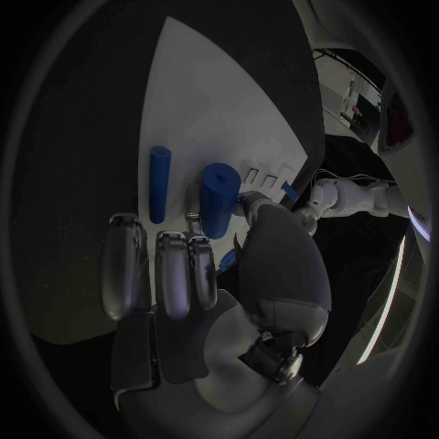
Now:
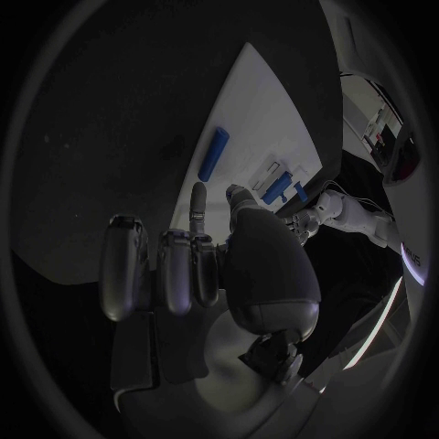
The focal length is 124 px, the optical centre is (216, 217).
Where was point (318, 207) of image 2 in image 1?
[312, 202]
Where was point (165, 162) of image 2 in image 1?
[108, 211]
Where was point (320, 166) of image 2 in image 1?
[305, 157]
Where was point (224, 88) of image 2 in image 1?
[149, 90]
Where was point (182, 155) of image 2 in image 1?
[124, 198]
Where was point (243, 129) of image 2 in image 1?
[195, 138]
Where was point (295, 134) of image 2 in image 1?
[271, 127]
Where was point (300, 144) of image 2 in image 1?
[279, 138]
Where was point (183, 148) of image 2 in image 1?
[122, 189]
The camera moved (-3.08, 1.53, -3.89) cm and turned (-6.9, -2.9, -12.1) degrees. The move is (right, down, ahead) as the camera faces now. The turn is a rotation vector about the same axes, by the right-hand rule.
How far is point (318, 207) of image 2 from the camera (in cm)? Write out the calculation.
Match in image 1: (312, 202)
Lens distortion: too large to triangulate
Depth ≈ 36.7 cm
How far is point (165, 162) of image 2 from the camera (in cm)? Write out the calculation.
Match in image 1: (108, 211)
Lens distortion: too large to triangulate
Depth ≈ 12.6 cm
